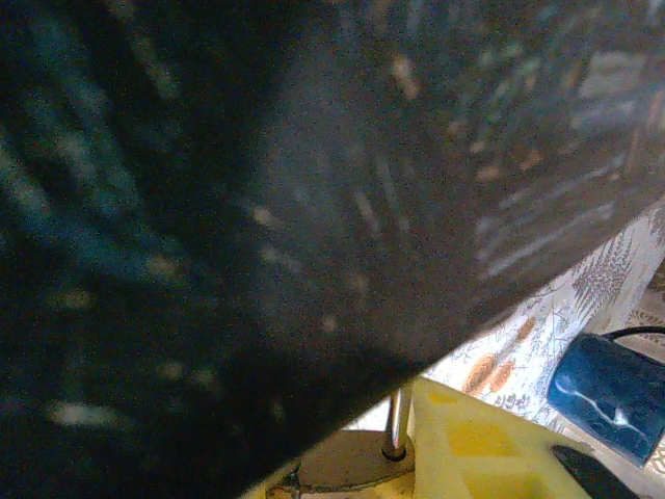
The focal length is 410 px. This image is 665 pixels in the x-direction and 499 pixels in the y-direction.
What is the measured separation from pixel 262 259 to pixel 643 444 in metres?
0.40

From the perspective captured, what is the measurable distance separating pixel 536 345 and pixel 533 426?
0.28m

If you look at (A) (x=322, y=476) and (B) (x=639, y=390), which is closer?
(A) (x=322, y=476)

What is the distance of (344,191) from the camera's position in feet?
0.15

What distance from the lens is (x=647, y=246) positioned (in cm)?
42.9

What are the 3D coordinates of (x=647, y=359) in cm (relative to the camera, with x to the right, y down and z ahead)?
(27.4, 9.6, 35.1)

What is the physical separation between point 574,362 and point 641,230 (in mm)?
145

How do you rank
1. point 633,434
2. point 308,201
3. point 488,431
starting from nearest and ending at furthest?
1. point 308,201
2. point 488,431
3. point 633,434

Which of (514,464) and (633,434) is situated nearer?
(514,464)

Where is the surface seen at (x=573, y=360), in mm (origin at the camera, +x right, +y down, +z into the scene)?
(216, 100, 365)

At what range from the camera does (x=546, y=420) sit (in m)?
0.43

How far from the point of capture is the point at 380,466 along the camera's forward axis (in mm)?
77

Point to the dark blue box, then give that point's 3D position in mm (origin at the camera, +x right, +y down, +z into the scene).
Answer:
[261, 208], at (-8, -5, 44)

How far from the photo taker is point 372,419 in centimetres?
19.6

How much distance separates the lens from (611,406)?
333mm

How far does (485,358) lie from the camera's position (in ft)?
0.86

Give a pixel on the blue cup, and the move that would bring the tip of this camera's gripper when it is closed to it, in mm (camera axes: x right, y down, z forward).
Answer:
(612, 393), offset (230, 86, 242)

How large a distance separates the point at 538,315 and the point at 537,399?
13.3 cm

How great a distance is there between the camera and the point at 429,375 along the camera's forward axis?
0.721 ft
